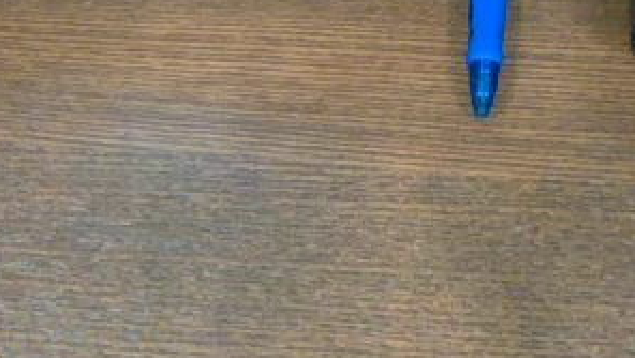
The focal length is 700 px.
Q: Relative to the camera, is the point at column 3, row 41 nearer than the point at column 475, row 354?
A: No
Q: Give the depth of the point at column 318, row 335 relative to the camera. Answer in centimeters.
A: 19.1 cm
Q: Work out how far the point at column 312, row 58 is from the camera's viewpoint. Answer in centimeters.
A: 22.2 cm
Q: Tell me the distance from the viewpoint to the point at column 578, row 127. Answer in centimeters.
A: 20.1 cm
